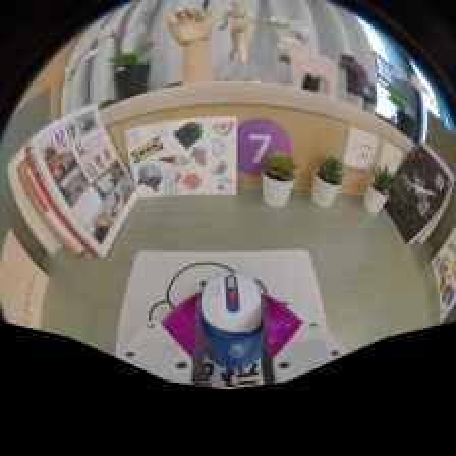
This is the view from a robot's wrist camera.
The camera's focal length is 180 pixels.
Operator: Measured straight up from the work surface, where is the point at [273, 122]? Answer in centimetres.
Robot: Roughly 14.0 centimeters
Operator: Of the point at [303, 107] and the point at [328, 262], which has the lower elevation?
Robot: The point at [328, 262]
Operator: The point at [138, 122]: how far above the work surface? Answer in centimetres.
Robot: Roughly 15.9 centimeters
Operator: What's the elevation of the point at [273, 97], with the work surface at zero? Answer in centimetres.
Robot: Roughly 18.7 centimeters
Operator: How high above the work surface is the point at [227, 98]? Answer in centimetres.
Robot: Roughly 18.0 centimeters
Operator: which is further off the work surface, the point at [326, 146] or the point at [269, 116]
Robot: The point at [269, 116]
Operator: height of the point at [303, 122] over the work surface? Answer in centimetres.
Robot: Roughly 14.7 centimeters
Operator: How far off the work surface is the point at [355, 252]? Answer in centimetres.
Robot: Roughly 0.0 centimeters
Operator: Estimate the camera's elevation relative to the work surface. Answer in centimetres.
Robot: Roughly 20.7 centimeters
